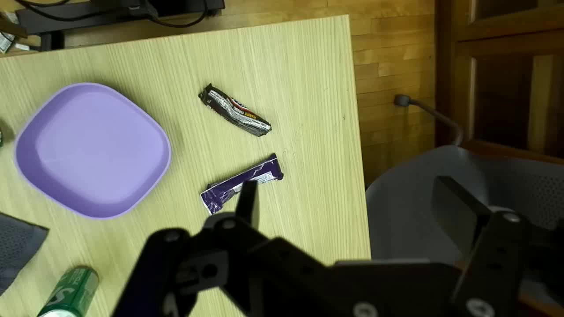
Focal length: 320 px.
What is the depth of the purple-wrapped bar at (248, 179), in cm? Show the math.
True span ≈ 14.3 cm
Edges: (203, 203), (279, 164)
Apparent span = √((279 − 203)² + (203 − 164)²) = 85 px
Distance = focal length × true span ÷ apparent span = 320 × 14.3 ÷ 85 = 53.8 cm
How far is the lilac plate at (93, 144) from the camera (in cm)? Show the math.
True span ≈ 18.4 cm
Edges: (54, 199), (133, 103)
Apparent span = √((133 − 54)² + (199 − 103)²) = 124 px
Distance = focal length × true span ÷ apparent span = 320 × 18.4 ÷ 124 = 47.5 cm
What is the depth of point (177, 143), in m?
0.526
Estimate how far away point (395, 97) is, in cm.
144.1
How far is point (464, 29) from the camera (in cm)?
129.5
